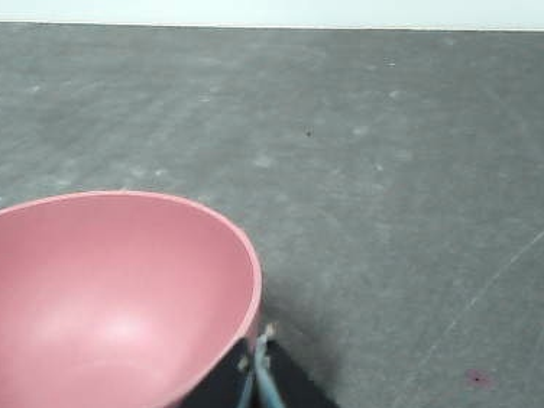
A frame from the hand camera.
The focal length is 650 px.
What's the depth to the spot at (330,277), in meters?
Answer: About 0.360 m
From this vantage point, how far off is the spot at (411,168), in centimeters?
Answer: About 46.4 cm
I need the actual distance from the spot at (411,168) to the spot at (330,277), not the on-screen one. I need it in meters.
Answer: About 0.140 m
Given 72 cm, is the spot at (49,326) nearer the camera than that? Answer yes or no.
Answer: Yes
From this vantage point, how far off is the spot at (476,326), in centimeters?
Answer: About 32.0 cm
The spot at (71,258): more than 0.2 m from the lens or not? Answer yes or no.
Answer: Yes
